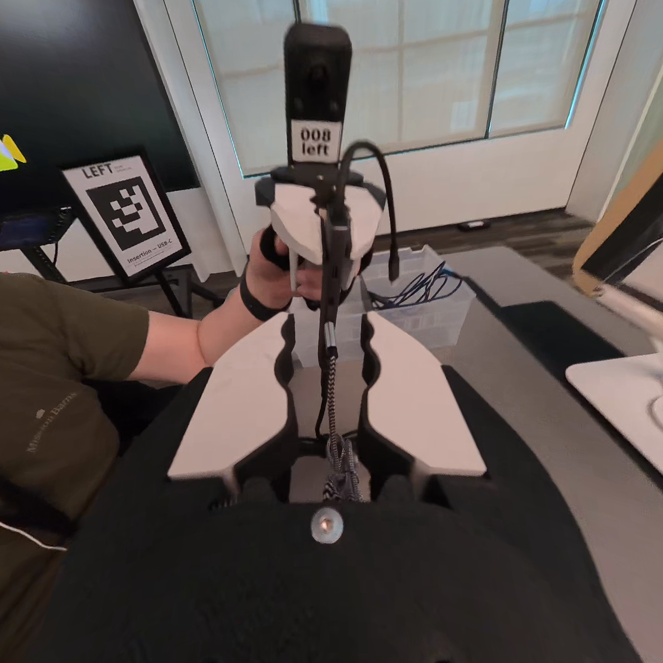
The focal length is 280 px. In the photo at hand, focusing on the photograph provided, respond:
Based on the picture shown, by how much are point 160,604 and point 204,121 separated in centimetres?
303.0

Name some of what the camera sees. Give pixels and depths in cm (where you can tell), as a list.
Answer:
- hub (332, 272): 13.9 cm
- braided cable (332, 380)
- clear bin (430, 315)

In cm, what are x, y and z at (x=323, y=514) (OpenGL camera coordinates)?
(-0.1, -3.4, -5.2)

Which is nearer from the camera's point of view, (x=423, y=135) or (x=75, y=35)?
(x=75, y=35)

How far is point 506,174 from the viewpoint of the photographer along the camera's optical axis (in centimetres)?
266.7

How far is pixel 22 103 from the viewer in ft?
3.468

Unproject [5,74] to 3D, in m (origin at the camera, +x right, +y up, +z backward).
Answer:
(-1.186, 0.933, -1.011)

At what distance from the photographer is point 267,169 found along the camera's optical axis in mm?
2572

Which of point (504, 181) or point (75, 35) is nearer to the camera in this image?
point (75, 35)

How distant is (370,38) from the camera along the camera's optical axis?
2130mm

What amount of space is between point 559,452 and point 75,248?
130.79 inches

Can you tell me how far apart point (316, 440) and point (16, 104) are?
5.569 ft

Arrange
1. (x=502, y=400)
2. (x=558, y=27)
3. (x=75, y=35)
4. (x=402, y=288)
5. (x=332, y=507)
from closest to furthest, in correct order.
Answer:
(x=332, y=507) → (x=502, y=400) → (x=402, y=288) → (x=75, y=35) → (x=558, y=27)

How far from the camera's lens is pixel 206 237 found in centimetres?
256.6

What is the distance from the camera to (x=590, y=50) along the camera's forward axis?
219.1cm

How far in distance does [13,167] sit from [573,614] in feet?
6.306

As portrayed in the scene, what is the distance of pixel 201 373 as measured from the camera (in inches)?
3.61

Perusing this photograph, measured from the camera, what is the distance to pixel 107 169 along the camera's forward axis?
2.257ft
